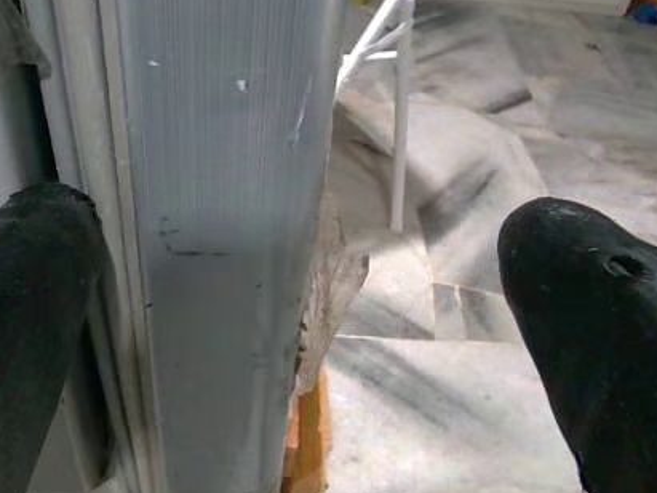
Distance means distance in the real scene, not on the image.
How much distance lies between pixel <151, 320> and pixel <299, 39>, point to point? No need to be exact. Write numbers in words.
seven centimetres
How much distance lies between pixel <601, 479> and pixel <254, 319>, point to point? No need to be exact. Write numbers in words.
seven centimetres
How much distance lies between pixel <301, 127> and pixel <168, 237>, point to point? No need to be exact. Write numbers in words.
three centimetres
Pixel <254, 319> and pixel <648, 261>: which of them is farther from the lens?
pixel <254, 319>
